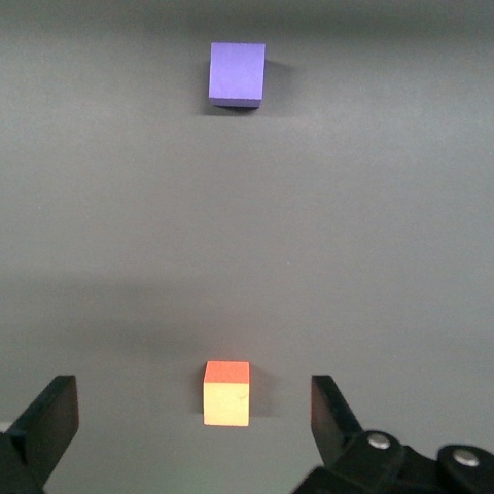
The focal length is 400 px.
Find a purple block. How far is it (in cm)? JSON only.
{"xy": [236, 62], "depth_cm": 44.5}
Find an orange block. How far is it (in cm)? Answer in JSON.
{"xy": [226, 378], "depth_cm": 53.7}
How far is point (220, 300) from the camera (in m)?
0.562
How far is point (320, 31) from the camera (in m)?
0.487
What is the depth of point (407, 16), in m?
0.478
